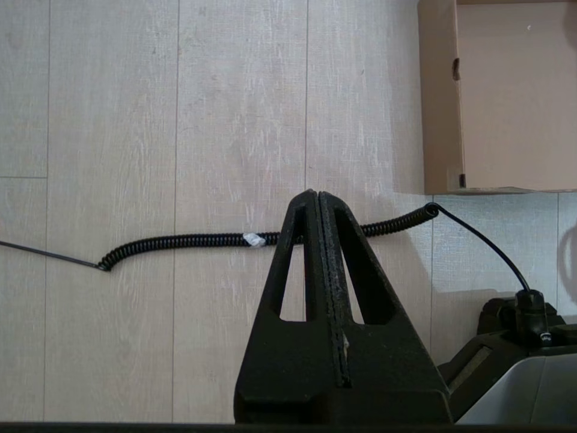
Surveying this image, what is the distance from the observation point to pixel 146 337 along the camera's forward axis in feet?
2.016

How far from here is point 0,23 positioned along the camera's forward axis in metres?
0.615

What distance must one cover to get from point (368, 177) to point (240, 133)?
21.7cm

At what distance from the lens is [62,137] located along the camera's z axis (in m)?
0.615

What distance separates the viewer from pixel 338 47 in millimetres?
641

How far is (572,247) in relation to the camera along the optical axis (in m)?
0.646

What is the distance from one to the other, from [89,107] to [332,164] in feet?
1.310

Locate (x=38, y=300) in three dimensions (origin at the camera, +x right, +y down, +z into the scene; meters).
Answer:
(-0.400, 0.135, 0.610)

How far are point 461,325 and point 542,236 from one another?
0.650ft

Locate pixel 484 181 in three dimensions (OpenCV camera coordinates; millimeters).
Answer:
(316, -56, 636)

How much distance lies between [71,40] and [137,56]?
107mm

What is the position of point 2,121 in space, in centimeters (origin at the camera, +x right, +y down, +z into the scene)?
(-45.5, -15.1, 61.0)

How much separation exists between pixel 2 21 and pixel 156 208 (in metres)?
0.386

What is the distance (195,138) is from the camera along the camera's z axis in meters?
0.627

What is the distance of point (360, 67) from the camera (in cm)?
64.1

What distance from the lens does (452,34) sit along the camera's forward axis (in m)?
0.524

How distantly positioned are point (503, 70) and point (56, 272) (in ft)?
2.592

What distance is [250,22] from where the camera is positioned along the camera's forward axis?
63.6cm
